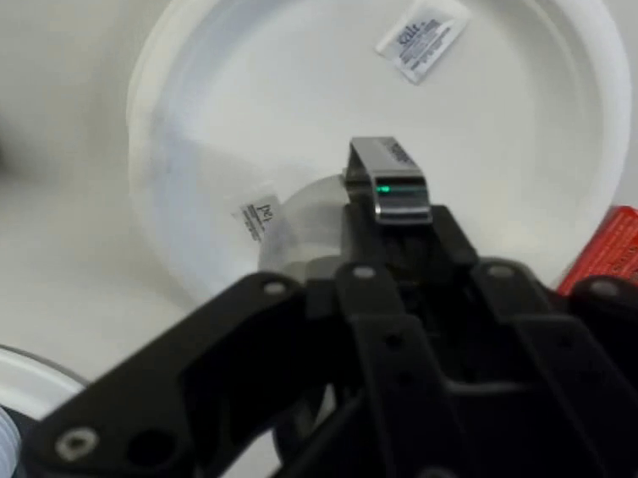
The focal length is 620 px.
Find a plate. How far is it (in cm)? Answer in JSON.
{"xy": [162, 63], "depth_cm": 25.9}
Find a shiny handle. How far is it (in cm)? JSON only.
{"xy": [392, 173], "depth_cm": 16.1}
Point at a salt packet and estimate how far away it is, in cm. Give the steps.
Location: (423, 30)
Edge pixels: (401, 16), (446, 50)
Span in pixels = √((446 - 401)² + (50 - 16)²) = 56 px
Real span ≈ 2.6 cm
Depth = focal length · real span / span in pixels = 620 · 2.6 / 56 = 28.8 cm
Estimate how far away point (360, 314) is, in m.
0.107
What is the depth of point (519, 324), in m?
0.102
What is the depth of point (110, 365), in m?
0.359
